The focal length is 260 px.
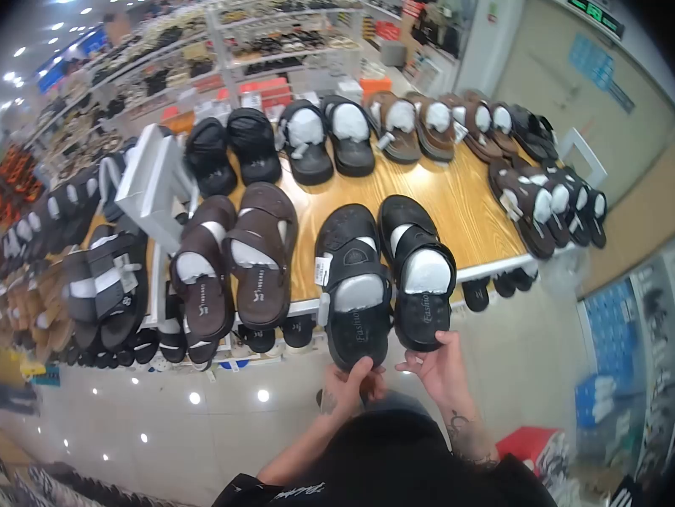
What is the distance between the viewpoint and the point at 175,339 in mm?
628

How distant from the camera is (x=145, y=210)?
32.5cm

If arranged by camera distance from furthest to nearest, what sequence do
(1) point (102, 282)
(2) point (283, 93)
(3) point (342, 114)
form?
(2) point (283, 93) → (3) point (342, 114) → (1) point (102, 282)

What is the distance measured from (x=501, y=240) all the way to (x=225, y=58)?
6.824ft

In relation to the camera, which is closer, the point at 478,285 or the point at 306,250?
the point at 306,250

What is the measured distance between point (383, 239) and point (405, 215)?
61 mm

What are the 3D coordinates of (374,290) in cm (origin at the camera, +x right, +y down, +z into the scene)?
(4.9, 4.8, 34.0)

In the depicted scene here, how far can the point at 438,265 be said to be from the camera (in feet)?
1.129

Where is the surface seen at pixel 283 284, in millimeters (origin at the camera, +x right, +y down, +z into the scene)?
(-80, 46, 385)

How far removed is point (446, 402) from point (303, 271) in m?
0.318

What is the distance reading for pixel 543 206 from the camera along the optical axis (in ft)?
1.388

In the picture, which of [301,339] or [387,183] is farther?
[301,339]

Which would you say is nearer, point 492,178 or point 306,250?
point 306,250

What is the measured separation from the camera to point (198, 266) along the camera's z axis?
0.364m

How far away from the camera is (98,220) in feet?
1.371

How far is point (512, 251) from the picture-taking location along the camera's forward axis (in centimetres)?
46.7

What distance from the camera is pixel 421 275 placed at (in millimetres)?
351

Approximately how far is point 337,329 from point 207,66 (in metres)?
2.147

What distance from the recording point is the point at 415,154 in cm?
52.2

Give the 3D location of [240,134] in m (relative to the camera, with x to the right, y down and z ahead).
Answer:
(-0.216, -0.274, 0.522)

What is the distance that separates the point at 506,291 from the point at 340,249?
29.26 inches

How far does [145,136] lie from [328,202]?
38.0 centimetres

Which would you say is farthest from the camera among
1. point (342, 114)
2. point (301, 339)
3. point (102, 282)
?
point (301, 339)
